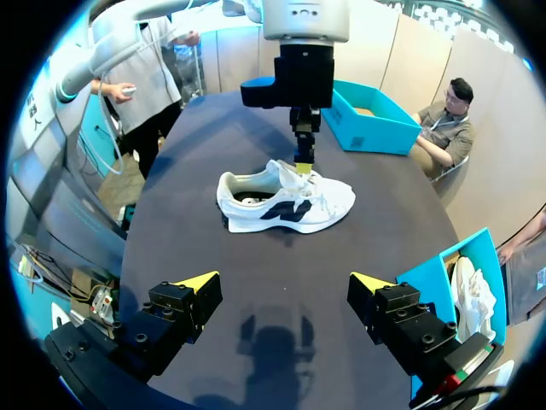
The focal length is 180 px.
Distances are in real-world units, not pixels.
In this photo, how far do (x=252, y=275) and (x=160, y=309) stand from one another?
0.902 ft

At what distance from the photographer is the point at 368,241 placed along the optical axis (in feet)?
1.224

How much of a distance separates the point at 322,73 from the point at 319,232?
30.5cm

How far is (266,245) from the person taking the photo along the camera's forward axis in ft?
1.174

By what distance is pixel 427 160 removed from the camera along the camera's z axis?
0.874 metres

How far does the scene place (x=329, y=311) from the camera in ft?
0.954

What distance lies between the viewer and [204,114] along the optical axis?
25.76 inches

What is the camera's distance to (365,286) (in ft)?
0.294

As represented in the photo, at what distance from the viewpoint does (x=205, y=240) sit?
35.4 cm

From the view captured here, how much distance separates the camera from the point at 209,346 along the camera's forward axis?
238mm

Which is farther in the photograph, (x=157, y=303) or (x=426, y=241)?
(x=426, y=241)

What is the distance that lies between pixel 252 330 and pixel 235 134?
0.570 meters

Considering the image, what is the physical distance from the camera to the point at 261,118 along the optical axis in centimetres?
62.7

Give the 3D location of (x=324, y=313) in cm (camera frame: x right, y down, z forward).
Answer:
(7.3, 19.2, 28.8)

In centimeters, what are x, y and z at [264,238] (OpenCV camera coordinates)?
(-4.3, 5.9, 36.7)

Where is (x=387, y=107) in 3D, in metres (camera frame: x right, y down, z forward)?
(0.457, -0.457, 0.609)

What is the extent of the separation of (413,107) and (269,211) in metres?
3.068

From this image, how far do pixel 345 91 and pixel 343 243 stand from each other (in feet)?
2.356

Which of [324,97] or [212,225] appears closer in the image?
[324,97]

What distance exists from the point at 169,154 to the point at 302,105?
1.750 ft

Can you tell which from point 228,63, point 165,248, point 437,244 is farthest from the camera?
point 228,63

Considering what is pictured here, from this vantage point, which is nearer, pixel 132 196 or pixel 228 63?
pixel 132 196

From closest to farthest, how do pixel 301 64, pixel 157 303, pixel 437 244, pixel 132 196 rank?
pixel 157 303 < pixel 301 64 < pixel 437 244 < pixel 132 196
